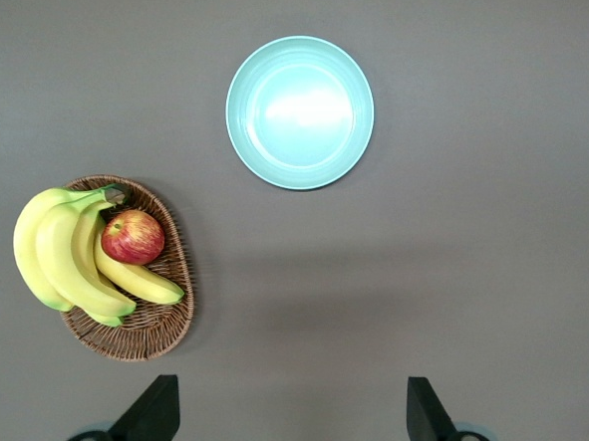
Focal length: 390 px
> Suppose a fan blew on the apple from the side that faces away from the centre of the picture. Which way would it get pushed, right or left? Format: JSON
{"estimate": "right"}
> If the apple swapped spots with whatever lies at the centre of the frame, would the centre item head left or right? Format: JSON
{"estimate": "left"}
